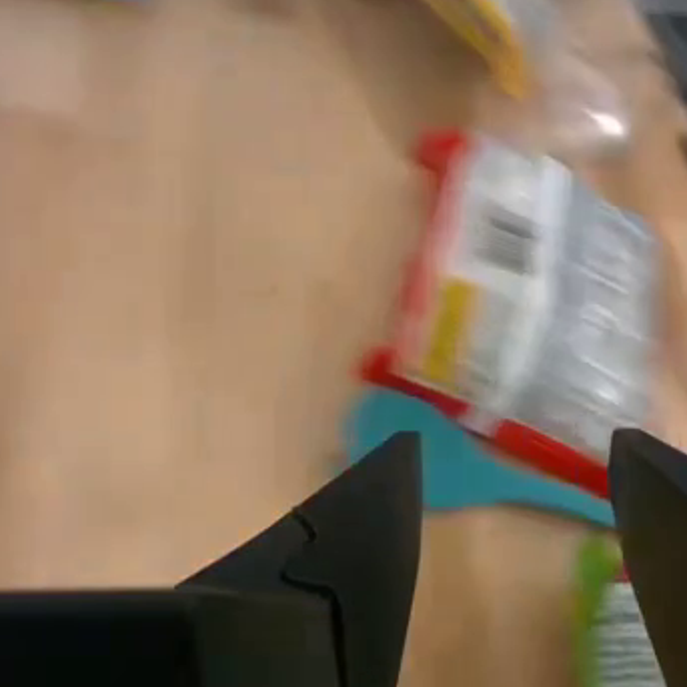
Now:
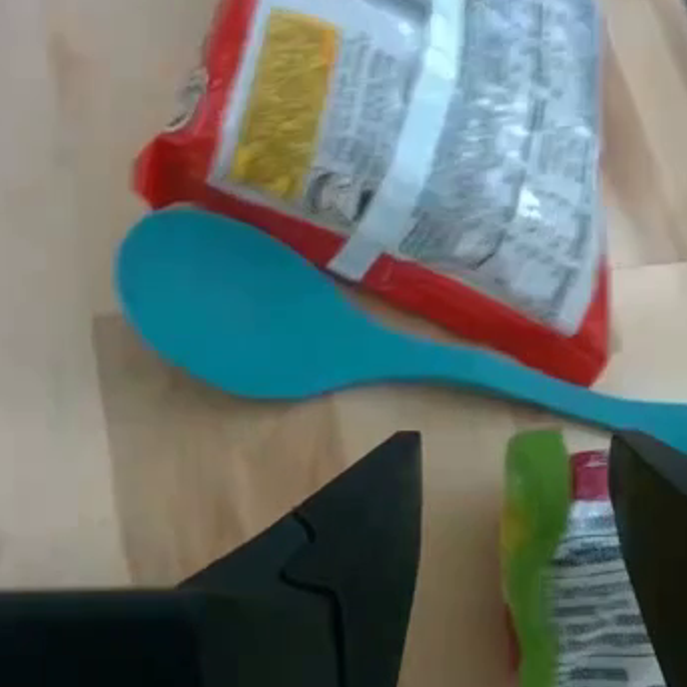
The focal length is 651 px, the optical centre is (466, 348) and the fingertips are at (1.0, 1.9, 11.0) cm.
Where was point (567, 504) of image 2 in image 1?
[609, 587]
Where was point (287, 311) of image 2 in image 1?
[439, 453]
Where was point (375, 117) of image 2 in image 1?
[499, 336]
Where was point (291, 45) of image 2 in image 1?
[451, 295]
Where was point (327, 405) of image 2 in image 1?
[459, 519]
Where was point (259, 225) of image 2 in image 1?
[424, 399]
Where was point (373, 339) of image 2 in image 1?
[492, 474]
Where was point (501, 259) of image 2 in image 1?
[581, 423]
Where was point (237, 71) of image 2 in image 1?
[418, 311]
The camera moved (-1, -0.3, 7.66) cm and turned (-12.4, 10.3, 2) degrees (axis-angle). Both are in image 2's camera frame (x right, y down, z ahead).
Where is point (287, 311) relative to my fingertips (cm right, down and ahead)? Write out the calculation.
Same point in image 1: (439, 453)
Lens distortion: small
Corrected for the turn = (439, 453) rotated by (12.4, -10.3, -2) degrees = (321, 315)
Parallax in x = 321 - 287 = 34 px
Pixels from centre = 321 - 466 = -145 px
Depth = (focal length × move right - pixels from centre × move ahead) / parallax = (651 × (-1) - (-145) × 7.66) / 34 = (-651 - (-1110.7)) / 34 = 459.7 / 34 = 13.5 cm
Right of the camera = (x - centre x) × depth / focal length = (287 - 466) × 13.5 / 651 = -3.7 cm
Down from the camera = (y - centre y) × depth / focal length = (311 - 348) × 13.5 / 651 = -0.8 cm
From the fingertips = (right, down, depth) - fingertips = (-3.7, -0.8, 13.5) - (1.0, 1.9, 11.0) = (-4.7, -2.7, 2.5) cm
Is that point where the fingertips would close? no
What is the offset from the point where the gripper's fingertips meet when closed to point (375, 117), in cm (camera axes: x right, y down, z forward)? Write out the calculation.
Same point in image 1: (499, 336)
Lens distortion: small
Corrected for the turn = (499, 336) rotated by (12.4, -10.3, -2) degrees = (377, 192)
Parallax in y = 192 - 117 = 75 px
Pixels from centre = 192 - 348 = -156 px
Depth = (focal length × move down - pixels from centre × move ahead) / parallax = (651 × (-0.3) - (-156) × 7.66) / 75 = (-195.3 - (-1194.96)) / 75 = 999.66 / 75 = 13.3 cm
Right of the camera = (x - centre x) × depth / focal length = (375 - 466) × 13.3 / 651 = -1.9 cm
Down from the camera = (y - centre y) × depth / focal length = (117 - 348) × 13.3 / 651 = -4.7 cm
From the fingertips = (right, down, depth) - fingertips = (-1.9, -4.7, 13.3) - (1.0, 1.9, 11.0) = (-2.9, -6.6, 2.3) cm
Is that point where the fingertips would close? no
